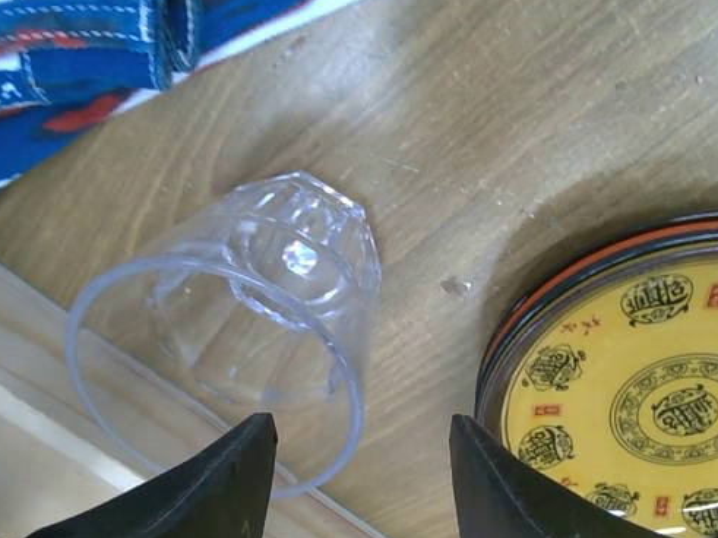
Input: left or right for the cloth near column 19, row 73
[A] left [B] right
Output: A
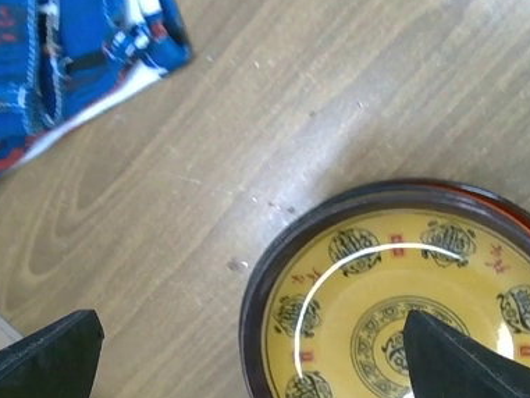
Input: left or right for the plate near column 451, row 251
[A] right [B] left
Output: A
